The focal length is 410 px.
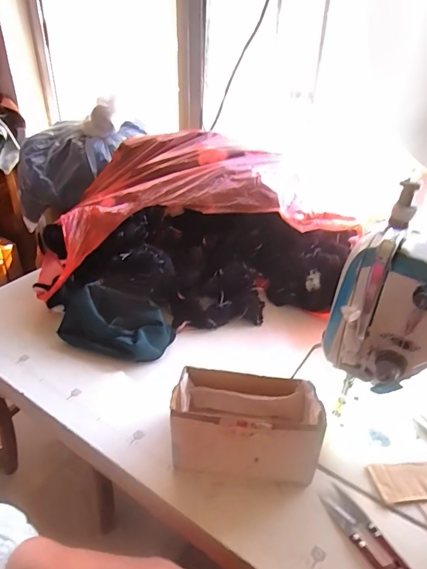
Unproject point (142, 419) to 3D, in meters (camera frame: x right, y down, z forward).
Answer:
(-0.079, 0.149, 0.444)

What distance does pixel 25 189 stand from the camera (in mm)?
905

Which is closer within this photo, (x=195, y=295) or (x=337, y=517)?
(x=337, y=517)

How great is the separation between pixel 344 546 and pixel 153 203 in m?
0.485

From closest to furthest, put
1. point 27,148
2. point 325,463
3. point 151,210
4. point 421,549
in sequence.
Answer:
point 421,549, point 325,463, point 151,210, point 27,148

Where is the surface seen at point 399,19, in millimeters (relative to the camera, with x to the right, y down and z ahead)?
(471, -673, 1054)

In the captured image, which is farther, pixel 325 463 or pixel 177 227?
pixel 177 227

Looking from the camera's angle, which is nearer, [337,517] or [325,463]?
[337,517]

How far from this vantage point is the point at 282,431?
1.126ft

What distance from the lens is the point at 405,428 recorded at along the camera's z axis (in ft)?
1.460

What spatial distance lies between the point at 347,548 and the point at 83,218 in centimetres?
51.2

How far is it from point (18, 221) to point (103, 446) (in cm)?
139.2

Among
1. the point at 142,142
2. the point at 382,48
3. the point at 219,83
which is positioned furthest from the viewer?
the point at 382,48

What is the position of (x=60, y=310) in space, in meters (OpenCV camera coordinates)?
(-0.225, 0.038, 0.585)

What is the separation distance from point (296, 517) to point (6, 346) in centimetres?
42.1

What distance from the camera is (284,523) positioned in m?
0.353

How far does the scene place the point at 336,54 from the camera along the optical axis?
45.02 inches

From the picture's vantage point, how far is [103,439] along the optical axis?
1.392 ft

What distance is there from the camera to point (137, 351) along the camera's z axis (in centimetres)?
51.0

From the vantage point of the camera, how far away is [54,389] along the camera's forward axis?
476mm

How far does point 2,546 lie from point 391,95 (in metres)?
1.357

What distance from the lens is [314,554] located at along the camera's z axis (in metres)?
0.335

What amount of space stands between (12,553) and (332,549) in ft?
0.817
